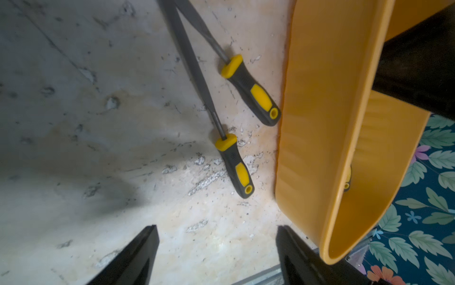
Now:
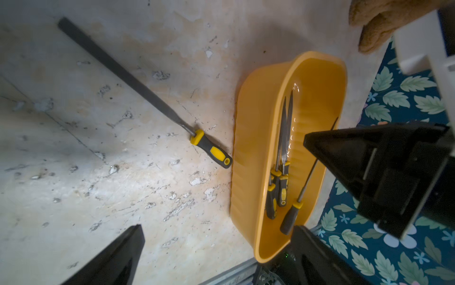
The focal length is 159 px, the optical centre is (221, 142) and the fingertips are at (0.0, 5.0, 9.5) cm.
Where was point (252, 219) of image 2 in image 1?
[318, 198]
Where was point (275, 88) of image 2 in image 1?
out of view
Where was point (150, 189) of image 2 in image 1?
[168, 145]
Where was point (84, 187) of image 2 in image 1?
[68, 126]
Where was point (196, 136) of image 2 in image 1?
[231, 63]
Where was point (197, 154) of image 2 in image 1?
[233, 99]
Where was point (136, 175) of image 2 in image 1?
[146, 119]
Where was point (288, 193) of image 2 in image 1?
[353, 173]
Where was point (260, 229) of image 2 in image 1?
[335, 212]
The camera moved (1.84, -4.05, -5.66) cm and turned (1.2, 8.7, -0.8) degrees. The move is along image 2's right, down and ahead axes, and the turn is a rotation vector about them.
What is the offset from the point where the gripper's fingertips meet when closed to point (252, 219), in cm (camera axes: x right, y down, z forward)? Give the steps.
Match in image 1: (318, 198)
Lens distortion: small
With the camera's turn undone = (318, 198) rotated by (-1.2, -8.7, 0.8) degrees = (287, 199)
Disparity in x = 287 - 252 = 35 px
Pixels from centre = 287 - 221 = 66 px
Depth = (focal length * move right - pixels from centre * move ahead) / disparity = (159 * 1.84 - 66 * (-5.66)) / 35 = (292.56 - (-373.56)) / 35 = 666.12 / 35 = 19.0 cm
Right of the camera ≈ 3.7 cm
Down from the camera ≈ 8.5 cm
From the fingertips = (right, down, depth) - fingertips = (3.7, 8.5, 19.0) - (0.0, 5.0, 9.5) = (3.7, 3.5, 9.5) cm
Between the fingers? no
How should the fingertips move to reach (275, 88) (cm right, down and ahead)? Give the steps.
Match in image 1: out of view, so can't triangulate
Depth by eye ≈ 14.2 cm
Right of the camera ≈ 4.8 cm
Down from the camera ≈ -4.6 cm
From the fingertips = (right, down, depth) - fingertips = (4.8, -4.6, 14.2) - (0.0, 5.0, 9.5) = (4.8, -9.6, 4.7) cm
Between the fingers? no
